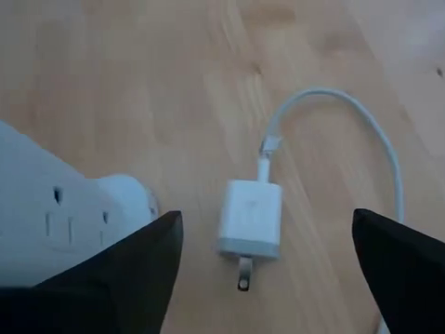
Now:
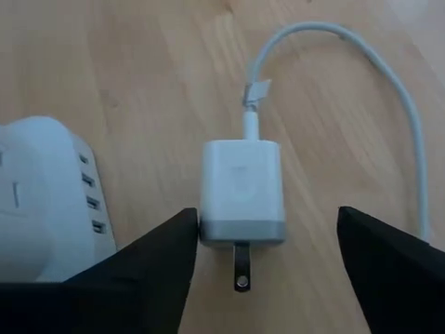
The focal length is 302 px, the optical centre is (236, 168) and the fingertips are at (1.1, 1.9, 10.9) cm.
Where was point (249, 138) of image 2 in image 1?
[260, 180]
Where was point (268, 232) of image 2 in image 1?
[267, 250]
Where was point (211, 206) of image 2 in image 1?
[226, 227]
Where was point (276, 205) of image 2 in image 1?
[275, 232]
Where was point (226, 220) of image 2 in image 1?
[236, 239]
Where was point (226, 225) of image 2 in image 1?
[235, 242]
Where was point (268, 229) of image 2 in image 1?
[266, 248]
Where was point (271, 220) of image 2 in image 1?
[270, 242]
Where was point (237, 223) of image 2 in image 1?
[244, 241]
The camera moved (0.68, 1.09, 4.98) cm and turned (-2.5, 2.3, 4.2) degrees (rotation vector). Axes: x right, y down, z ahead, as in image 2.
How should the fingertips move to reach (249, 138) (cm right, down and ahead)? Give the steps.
Same point in image 1: (260, 180)
Lens distortion: small
With the camera's turn undone = (260, 180) rotated by (2.5, -2.3, -4.2) degrees = (248, 165)
Disparity in y = 165 - 138 = 27 px
Pixels from centre = 165 - 168 = -3 px
Depth = (focal length * move down - pixels from centre * move ahead) / disparity = (302 * 1.09 - (-3) * 4.98) / 27 = (329.18 - (-14.94)) / 27 = 344.12 / 27 = 12.7 cm
Right of the camera = (x - centre x) * depth / focal length = (249 - 236) * 12.7 / 302 = 0.5 cm
Down from the camera = (y - centre y) * depth / focal length = (138 - 168) * 12.7 / 302 = -1.3 cm
Offset = (right, down, depth) - fingertips = (0.5, -1.3, 12.7) - (1.1, 1.9, 10.9) = (-0.6, -3.2, 1.8) cm
Is that point where the fingertips would close? no
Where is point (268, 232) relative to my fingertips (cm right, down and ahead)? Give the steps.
Same point in image 1: (267, 250)
Lens distortion: small
With the camera's turn undone = (267, 250) rotated by (2.5, -2.3, -4.2) degrees = (260, 234)
Disparity in x = 260 - 268 = -8 px, too small to triangulate
Depth by eye ~ 11.0 cm
Right of the camera = (x - centre x) * depth / focal length = (268 - 236) * 11.0 / 302 = 1.2 cm
Down from the camera = (y - centre y) * depth / focal length = (232 - 168) * 11.0 / 302 = 2.3 cm
Offset = (right, down, depth) - fingertips = (1.2, 2.3, 11.0) - (1.1, 1.9, 10.9) = (0.1, 0.4, 0.1) cm
Is that point where the fingertips would close? yes
